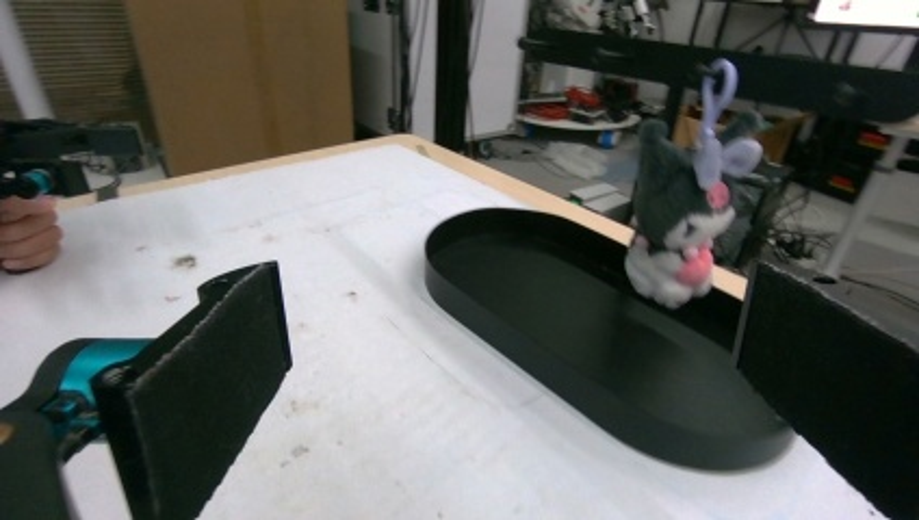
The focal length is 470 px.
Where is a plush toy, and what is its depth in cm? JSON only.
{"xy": [681, 198], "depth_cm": 28.0}
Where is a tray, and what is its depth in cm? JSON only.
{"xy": [525, 274], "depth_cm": 41.1}
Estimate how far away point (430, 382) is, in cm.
29.9
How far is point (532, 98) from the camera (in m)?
2.880
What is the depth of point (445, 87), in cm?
140.8
